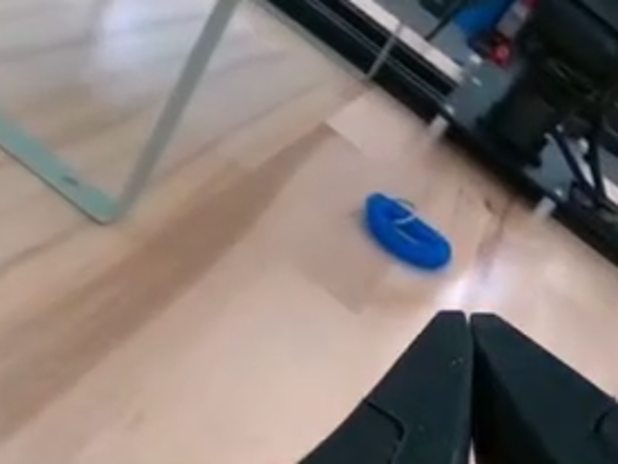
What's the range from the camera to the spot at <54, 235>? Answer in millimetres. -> 301 millimetres.
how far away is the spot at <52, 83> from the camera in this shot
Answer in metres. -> I'd estimate 0.373 metres.
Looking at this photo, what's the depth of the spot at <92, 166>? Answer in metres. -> The camera is 0.342 metres from the spot at <92, 166>.
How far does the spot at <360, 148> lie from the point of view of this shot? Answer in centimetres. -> It's about 48.7 centimetres away.
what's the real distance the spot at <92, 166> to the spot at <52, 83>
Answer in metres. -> About 0.060 metres apart.
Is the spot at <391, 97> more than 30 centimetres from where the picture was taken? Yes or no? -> yes
